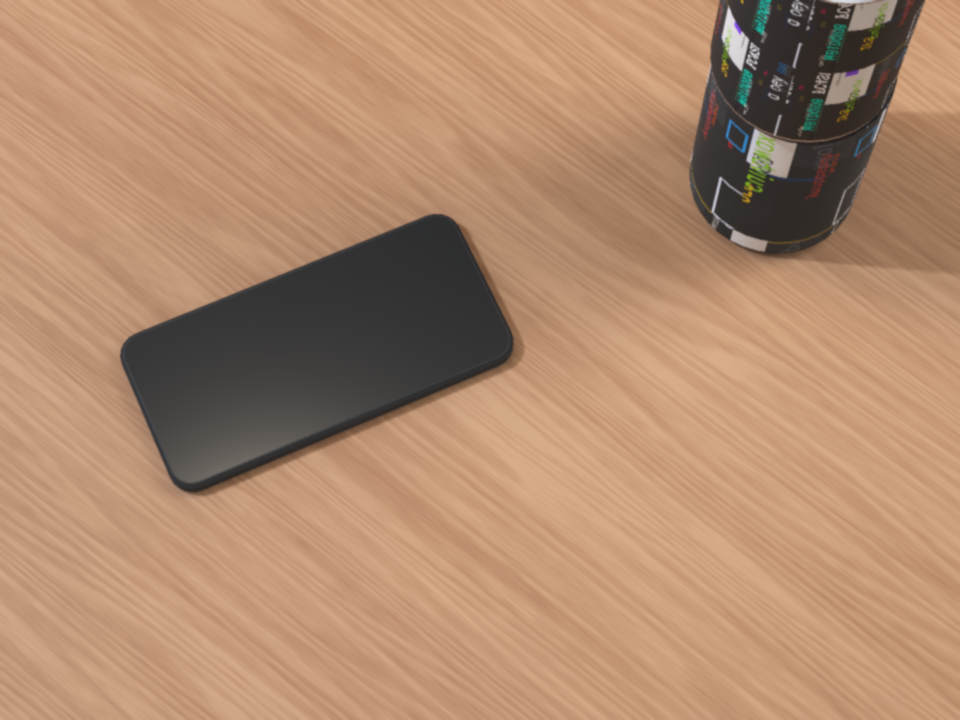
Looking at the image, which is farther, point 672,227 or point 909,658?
point 672,227

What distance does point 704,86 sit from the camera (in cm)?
99.7

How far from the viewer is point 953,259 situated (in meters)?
0.965

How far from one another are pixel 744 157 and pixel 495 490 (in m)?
0.173

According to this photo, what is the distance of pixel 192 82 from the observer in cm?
99.6

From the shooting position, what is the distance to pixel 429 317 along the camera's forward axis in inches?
37.15

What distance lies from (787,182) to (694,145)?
0.226 feet

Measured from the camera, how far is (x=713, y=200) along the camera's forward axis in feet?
3.104

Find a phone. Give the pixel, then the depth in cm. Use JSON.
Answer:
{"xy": [315, 352], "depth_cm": 93.7}

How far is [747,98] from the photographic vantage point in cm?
84.7

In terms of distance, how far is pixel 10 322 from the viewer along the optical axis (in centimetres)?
95.0

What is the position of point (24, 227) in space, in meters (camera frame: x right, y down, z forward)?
(-0.201, -0.058, 0.967)

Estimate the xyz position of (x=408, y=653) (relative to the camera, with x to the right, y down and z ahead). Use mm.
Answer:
(-29, 120, 896)

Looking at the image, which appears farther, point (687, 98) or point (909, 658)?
point (687, 98)

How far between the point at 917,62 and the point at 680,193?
129mm

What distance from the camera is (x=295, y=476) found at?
0.924m

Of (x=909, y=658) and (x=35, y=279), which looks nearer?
(x=909, y=658)

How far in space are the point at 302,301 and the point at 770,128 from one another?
8.66 inches
